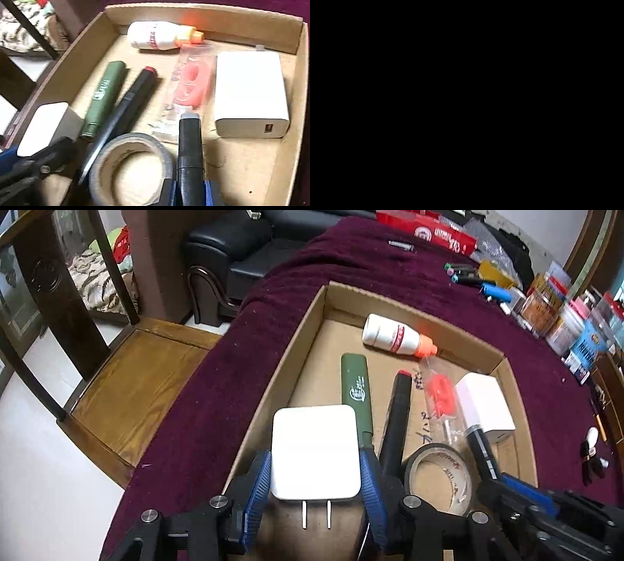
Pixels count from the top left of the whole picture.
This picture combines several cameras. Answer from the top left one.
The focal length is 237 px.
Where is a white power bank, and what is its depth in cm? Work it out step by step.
Location: (251, 100)
Endpoints: (214, 94), (285, 94)
Span in the image = 285 − 214 = 71 px
Physical span ≈ 4.6 cm
Depth = focal length × physical span ÷ span in the image = 237 × 4.6 ÷ 71 = 15.4 cm
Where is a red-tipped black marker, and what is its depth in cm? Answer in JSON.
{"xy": [121, 122], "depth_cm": 17.2}
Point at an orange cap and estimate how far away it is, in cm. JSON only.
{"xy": [192, 37], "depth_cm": 19.5}
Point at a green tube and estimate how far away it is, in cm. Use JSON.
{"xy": [105, 98], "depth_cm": 18.8}
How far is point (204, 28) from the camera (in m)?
0.200
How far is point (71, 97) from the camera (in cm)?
21.4
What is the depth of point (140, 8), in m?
0.208
